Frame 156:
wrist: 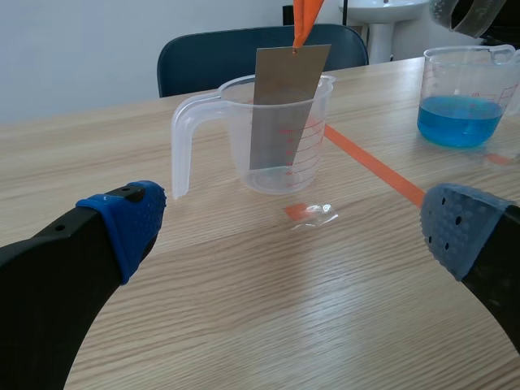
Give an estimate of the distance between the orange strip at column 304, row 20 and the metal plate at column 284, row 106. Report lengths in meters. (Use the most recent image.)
0.063
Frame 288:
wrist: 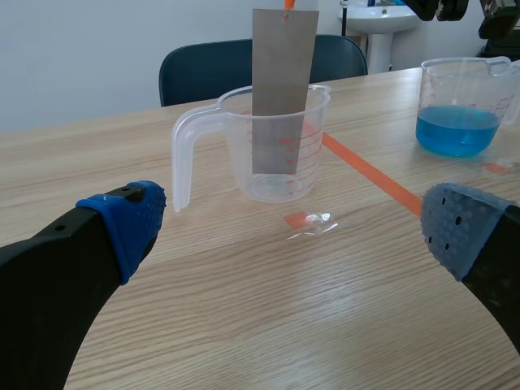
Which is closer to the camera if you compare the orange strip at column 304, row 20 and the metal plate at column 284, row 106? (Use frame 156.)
orange strip
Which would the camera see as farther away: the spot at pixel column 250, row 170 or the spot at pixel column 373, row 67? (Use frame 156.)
spot at pixel column 373, row 67
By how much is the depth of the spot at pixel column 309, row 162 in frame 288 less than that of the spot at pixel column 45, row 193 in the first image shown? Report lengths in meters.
0.045
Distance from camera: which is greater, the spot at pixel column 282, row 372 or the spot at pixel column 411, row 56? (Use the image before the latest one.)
spot at pixel column 411, row 56
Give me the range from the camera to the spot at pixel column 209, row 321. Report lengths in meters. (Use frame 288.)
0.191
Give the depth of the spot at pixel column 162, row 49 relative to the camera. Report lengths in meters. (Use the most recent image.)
1.130
